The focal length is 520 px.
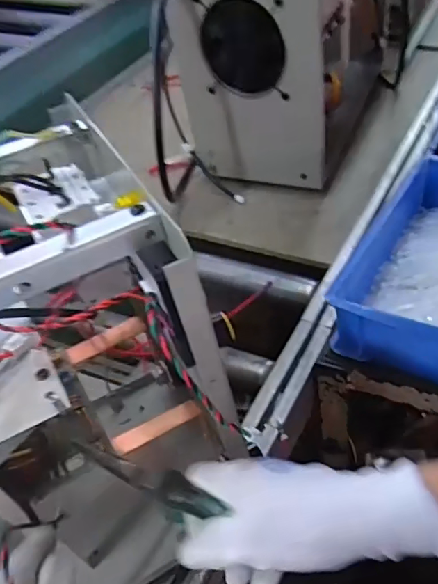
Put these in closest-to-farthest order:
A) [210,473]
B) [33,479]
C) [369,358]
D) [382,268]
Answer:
1. [210,473]
2. [33,479]
3. [369,358]
4. [382,268]

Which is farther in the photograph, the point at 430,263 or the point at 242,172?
the point at 242,172

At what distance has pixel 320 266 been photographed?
0.68m

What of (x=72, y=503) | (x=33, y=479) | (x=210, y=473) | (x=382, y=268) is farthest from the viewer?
(x=382, y=268)

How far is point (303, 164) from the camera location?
2.544ft

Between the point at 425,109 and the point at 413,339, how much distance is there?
25.22 inches

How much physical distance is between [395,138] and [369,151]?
0.243 feet

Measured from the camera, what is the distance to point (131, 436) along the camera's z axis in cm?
40.2

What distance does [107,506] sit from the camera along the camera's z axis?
46.0 centimetres

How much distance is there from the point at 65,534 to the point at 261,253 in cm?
43.8

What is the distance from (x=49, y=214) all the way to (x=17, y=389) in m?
0.11

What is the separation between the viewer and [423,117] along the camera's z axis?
93.8cm

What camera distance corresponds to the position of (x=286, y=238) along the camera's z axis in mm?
733

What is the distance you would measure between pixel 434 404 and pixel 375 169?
497mm

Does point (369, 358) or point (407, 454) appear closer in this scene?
point (369, 358)

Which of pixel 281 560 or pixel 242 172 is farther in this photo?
pixel 242 172

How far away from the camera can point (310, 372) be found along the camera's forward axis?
565 millimetres

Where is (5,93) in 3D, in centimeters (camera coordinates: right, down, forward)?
(-47.5, -43.7, 133.9)

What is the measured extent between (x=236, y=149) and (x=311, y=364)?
1.238 feet

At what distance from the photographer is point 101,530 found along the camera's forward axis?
45.0cm

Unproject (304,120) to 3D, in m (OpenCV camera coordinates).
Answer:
(0.120, -0.227, 0.731)

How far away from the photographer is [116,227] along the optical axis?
27.3 cm

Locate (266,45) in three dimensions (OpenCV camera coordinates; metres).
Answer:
(0.065, -0.300, 0.694)
